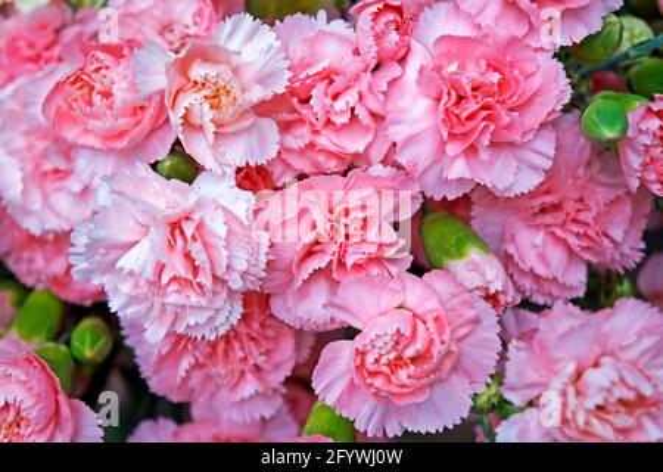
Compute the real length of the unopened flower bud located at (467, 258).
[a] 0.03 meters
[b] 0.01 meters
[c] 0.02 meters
a

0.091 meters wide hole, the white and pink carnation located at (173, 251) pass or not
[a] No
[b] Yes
b

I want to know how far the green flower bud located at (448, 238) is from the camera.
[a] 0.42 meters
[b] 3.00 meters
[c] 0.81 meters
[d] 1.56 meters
a

